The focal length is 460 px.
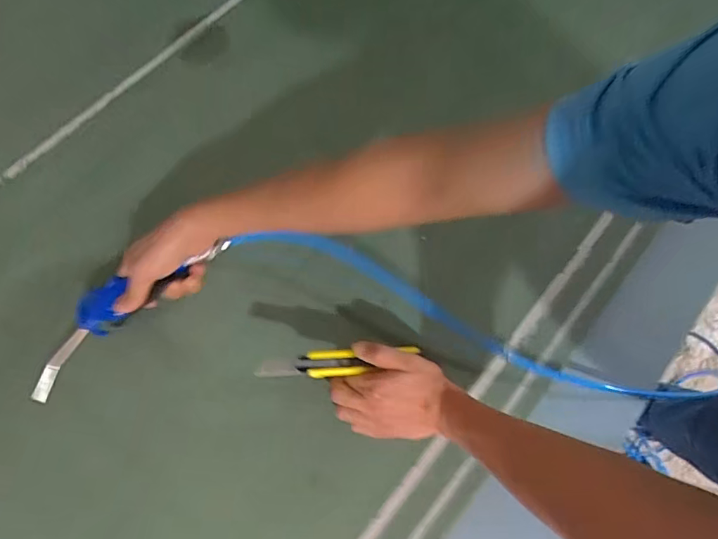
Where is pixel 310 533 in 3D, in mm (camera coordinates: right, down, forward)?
(-57, 313, 543)

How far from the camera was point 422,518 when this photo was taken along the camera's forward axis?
20.06 inches

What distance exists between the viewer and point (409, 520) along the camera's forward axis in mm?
508

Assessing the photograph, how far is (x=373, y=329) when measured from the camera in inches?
22.82

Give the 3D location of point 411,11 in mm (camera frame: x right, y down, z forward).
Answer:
(104, -515, 916)

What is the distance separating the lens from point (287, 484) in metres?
0.56

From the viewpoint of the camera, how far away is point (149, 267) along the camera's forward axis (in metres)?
0.50

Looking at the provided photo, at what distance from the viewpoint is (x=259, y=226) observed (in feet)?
1.55

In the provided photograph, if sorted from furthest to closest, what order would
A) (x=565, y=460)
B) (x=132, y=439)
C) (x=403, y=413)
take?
(x=132, y=439)
(x=403, y=413)
(x=565, y=460)

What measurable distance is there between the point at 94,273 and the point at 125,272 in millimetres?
77

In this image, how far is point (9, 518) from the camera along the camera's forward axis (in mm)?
494

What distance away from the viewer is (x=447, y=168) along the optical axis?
14.61 inches

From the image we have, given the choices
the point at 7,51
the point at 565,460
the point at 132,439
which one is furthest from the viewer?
the point at 7,51

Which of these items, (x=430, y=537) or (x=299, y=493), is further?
(x=299, y=493)

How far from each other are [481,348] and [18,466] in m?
0.55

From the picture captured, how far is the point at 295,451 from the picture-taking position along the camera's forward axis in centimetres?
57.2

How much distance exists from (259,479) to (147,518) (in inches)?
5.16

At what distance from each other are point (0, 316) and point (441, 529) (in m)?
0.59

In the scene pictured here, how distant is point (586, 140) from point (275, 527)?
1.725ft

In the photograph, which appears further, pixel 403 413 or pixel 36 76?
pixel 36 76

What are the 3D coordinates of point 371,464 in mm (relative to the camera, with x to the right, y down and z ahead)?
(15, 237, 559)

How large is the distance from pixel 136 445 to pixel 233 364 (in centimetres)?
14.5

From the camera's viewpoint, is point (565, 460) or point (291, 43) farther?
point (291, 43)
